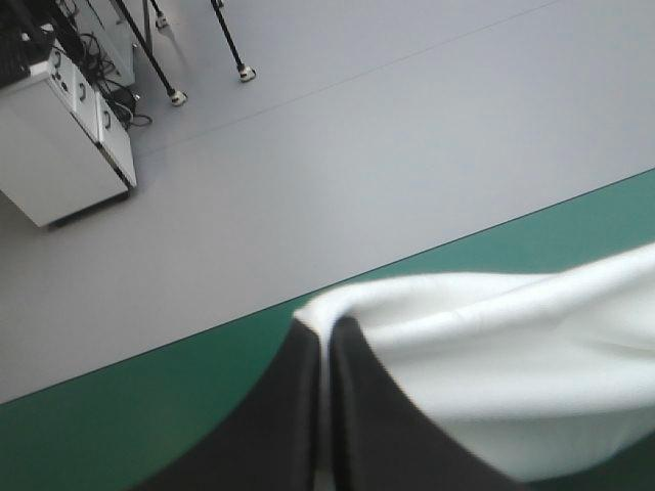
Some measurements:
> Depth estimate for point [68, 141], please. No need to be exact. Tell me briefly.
The camera is 133cm from point [68, 141].
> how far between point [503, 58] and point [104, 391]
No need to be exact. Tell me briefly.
About 120cm, straight-line.
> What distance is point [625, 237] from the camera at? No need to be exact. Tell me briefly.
53cm from the camera.
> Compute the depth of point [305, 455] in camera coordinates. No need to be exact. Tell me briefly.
Roughly 7cm from the viewpoint.
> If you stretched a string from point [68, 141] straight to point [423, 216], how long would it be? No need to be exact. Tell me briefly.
They're about 94cm apart.
